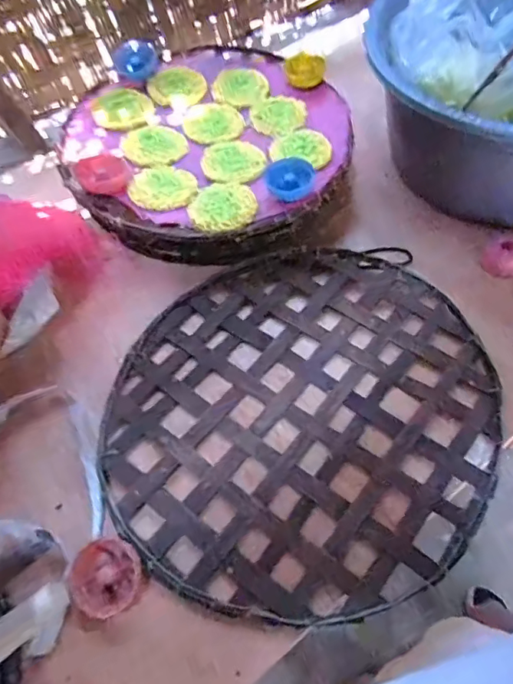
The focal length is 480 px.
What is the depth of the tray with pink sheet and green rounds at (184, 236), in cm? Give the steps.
Edge pixels: (58, 154), (352, 154)
Actual size: about 39.7 cm
Size in the image = 352 - 58 = 294 px
Distance from the camera = focal length * actual size / size in the image = 480 * 39.7 / 294 = 64.8 cm
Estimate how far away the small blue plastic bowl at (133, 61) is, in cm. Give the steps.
Edge pixels: (112, 60), (159, 60)
Actual size: about 6.8 cm
Size in the image = 159 - 112 = 47 px
Distance from the camera = focal length * actual size / size in the image = 480 * 6.8 / 47 = 69.4 cm
